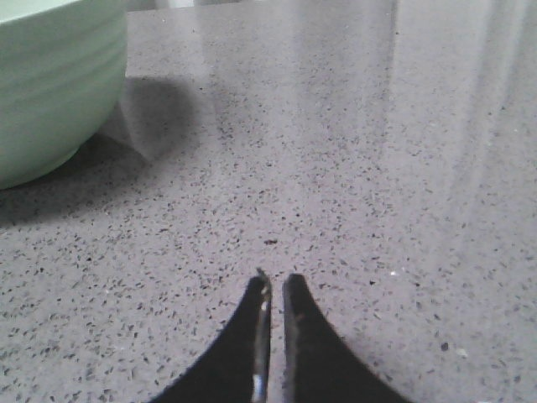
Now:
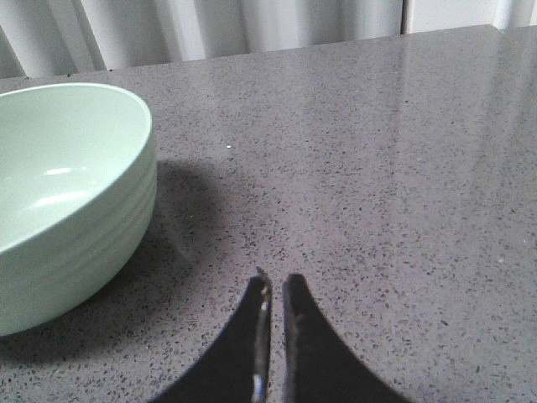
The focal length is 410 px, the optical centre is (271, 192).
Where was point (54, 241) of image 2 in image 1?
[0, 52]
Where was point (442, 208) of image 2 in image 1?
[431, 108]
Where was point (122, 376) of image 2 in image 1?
[77, 236]
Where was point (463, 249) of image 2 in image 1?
[451, 137]
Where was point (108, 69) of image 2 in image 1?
hidden
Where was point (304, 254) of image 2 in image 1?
[284, 143]
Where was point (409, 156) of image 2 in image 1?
[398, 71]
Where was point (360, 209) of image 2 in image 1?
[345, 110]
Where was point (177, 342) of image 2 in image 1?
[140, 210]
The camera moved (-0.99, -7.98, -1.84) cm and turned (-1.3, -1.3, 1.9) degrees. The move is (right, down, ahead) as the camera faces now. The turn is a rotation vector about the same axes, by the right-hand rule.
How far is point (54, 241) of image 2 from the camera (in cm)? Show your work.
Match in image 1: (0, 52)
Lens distortion: small
Without the rotation = (0, 52) rotated by (1.3, 1.3, -1.9) degrees = (7, 53)
Parallax in y = 53 - 241 = -188 px
Pixels from centre = 53 - 192 = -139 px
Depth = (focal length * move down - pixels from centre * move ahead) / parallax = (410 * (-7.98) - (-139) * (-1.84)) / (-188) = (-3271.8 - 255.76) / (-188) = -3527.56 / (-188) = 18.8 cm
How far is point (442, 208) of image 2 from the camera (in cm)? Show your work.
Match in image 1: (431, 108)
Lens distortion: small
Without the rotation = (431, 108) rotated by (1.3, 1.3, -1.9) degrees = (440, 92)
Parallax in y = 92 - 208 = -116 px
Pixels from centre = 92 - 192 = -100 px
Depth = (focal length * move down - pixels from centre * move ahead) / parallax = (410 * (-7.98) - (-100) * (-1.84)) / (-116) = (-3271.8 - 184) / (-116) = -3455.8 / (-116) = 29.8 cm
